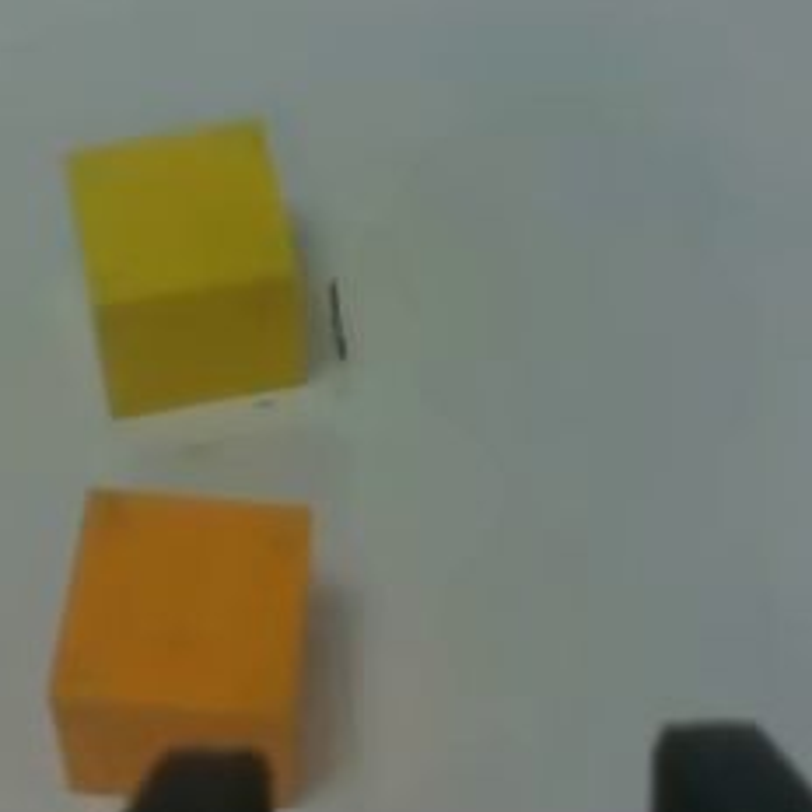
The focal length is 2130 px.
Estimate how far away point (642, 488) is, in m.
0.425
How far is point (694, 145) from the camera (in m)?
0.483
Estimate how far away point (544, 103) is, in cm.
49.1
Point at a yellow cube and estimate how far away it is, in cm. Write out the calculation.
Pixel: (180, 218)
Opposite edges: (167, 138), (214, 396)
Size in pixels = √((214 - 167)² + (396 - 138)²) = 262 px
Actual size ≈ 5.3 cm
Distance from the camera = focal length × actual size / size in pixels = 2130 × 5.3 / 262 = 43.1 cm
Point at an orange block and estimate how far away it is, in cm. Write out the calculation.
Pixel: (190, 593)
Opposite edges: (60, 639), (301, 652)
Size in pixels = √((301 - 60)² + (652 - 639)²) = 241 px
Actual size ≈ 4.1 cm
Distance from the camera = focal length × actual size / size in pixels = 2130 × 4.1 / 241 = 36.2 cm
